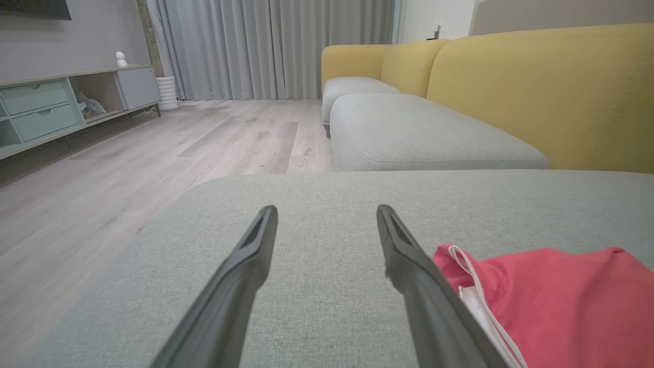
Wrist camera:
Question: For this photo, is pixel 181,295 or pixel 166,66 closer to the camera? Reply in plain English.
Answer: Pixel 181,295, I think.

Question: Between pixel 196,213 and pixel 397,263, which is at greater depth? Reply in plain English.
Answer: Pixel 196,213, it's more distant.

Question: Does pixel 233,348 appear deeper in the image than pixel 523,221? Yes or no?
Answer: no

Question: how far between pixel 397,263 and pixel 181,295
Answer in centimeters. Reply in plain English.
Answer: Approximately 23.9 cm.

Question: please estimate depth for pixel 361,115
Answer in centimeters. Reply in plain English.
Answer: Close to 98.9 cm.

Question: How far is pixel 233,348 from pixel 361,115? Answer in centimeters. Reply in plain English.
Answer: 100.7 cm

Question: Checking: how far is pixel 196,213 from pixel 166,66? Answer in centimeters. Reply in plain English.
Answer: 386.0 cm

